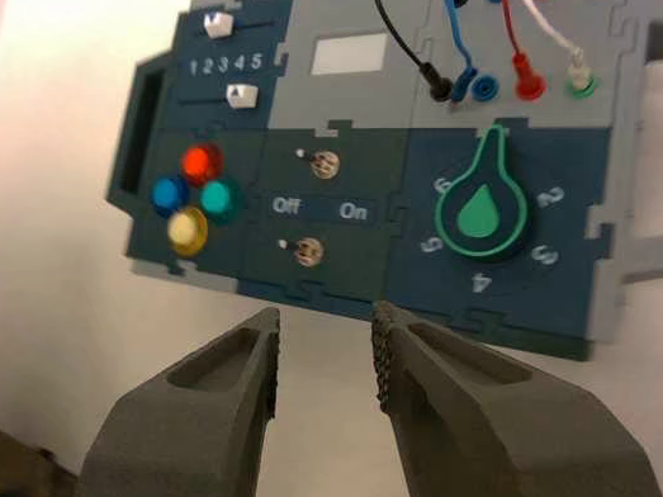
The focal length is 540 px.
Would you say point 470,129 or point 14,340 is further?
point 14,340

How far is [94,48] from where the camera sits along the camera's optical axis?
0.601 metres

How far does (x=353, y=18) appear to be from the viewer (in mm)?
333

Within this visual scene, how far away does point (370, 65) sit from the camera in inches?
12.67

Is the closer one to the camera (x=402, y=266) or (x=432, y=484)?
(x=432, y=484)

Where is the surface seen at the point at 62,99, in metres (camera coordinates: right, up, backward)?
(-0.319, 0.177, -0.612)

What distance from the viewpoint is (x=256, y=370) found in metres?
0.095

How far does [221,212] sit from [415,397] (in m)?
0.257

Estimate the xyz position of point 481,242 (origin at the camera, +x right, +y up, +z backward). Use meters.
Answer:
(0.069, 0.003, -0.254)

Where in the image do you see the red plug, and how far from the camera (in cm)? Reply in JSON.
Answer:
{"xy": [529, 80], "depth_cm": 26.8}

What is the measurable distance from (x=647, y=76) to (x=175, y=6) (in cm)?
44.0

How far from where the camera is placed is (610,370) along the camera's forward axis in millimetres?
317

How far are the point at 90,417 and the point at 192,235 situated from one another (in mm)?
262

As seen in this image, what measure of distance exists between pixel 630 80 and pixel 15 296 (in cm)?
61.4

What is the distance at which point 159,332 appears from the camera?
1.573 feet

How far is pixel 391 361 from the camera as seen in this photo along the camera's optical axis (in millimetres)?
126

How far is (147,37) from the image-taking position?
1.832 ft

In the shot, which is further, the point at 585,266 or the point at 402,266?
the point at 402,266
